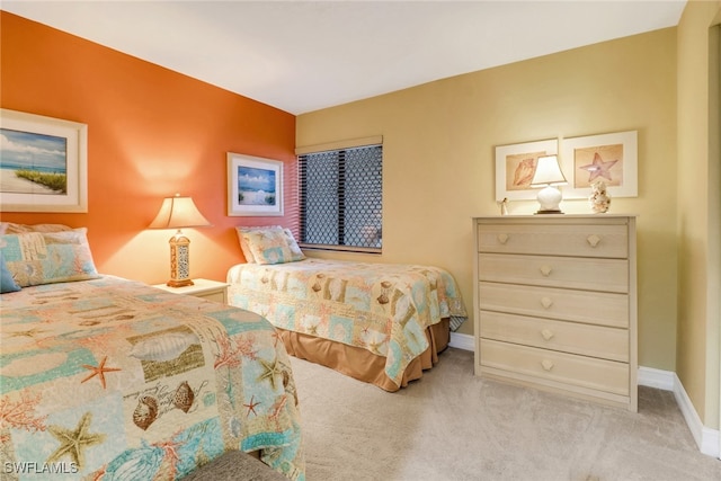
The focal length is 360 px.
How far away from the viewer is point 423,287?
259cm

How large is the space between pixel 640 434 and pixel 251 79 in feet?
12.0

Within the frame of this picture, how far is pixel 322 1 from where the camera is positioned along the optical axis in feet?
6.79

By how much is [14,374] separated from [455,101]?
3151mm

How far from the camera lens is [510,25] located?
2309 millimetres

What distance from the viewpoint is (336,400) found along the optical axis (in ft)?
7.20

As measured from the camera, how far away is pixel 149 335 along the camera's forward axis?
1.07 meters

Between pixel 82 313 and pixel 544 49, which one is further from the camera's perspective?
pixel 544 49

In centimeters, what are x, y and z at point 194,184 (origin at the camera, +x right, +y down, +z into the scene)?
(-148, -50, 318)

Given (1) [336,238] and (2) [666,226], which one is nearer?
(2) [666,226]

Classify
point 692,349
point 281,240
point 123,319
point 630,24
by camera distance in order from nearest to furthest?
point 123,319, point 692,349, point 630,24, point 281,240

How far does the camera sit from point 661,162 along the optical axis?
2318mm

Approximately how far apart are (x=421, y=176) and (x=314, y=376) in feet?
6.35

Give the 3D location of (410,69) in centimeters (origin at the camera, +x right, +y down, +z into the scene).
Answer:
(42, -142, 295)

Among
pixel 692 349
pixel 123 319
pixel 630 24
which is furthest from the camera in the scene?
pixel 630 24

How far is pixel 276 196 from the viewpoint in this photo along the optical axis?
12.9ft

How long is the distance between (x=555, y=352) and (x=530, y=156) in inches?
56.7

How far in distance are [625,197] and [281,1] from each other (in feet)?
8.33

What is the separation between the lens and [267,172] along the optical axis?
3.80 meters

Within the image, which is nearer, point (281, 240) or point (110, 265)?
point (110, 265)

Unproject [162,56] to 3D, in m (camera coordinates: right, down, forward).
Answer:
(-1.53, -1.42, 2.75)

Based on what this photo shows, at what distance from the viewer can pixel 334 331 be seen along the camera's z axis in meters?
2.60

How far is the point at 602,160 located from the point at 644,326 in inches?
45.7
